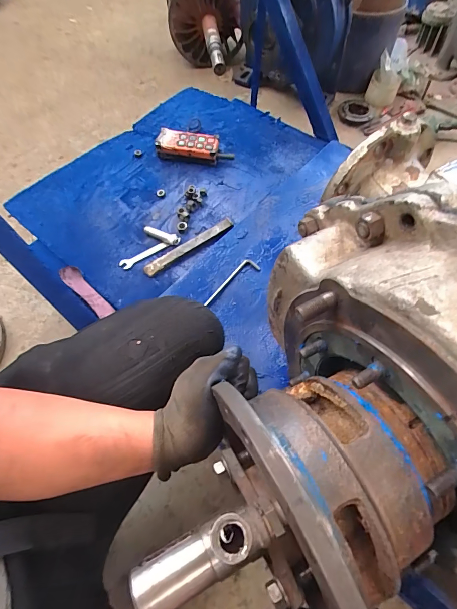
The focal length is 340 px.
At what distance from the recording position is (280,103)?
58.06 inches

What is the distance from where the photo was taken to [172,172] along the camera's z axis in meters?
0.872

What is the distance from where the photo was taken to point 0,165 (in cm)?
118.6

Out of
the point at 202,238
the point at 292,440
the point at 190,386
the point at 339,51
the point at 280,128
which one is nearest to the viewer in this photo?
the point at 292,440

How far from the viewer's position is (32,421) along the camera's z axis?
1.164ft

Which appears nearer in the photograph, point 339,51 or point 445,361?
point 445,361

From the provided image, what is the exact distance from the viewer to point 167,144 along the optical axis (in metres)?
0.872

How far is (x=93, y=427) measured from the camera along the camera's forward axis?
14.04 inches

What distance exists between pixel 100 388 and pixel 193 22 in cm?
157.8

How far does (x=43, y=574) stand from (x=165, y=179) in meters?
0.770

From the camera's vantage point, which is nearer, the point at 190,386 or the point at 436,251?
the point at 436,251

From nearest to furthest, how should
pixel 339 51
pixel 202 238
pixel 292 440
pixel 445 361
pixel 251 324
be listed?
pixel 445 361, pixel 292 440, pixel 251 324, pixel 202 238, pixel 339 51

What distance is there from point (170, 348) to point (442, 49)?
1.963m

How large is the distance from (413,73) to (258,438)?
191.3 cm

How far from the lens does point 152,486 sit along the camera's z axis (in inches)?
29.48

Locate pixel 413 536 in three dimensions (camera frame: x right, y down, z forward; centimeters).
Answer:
(13.9, 17.5, 26.1)

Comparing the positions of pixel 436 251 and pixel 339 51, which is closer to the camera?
pixel 436 251

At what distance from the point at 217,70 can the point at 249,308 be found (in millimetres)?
1018

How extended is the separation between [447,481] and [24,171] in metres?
1.416

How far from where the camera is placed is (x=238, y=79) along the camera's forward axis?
1.481 metres

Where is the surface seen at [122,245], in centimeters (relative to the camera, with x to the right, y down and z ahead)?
(-24.1, -13.5, 78.3)

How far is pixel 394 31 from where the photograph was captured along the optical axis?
1367 millimetres

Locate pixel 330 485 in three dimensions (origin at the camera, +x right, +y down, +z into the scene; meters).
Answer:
(0.073, 0.130, 0.249)
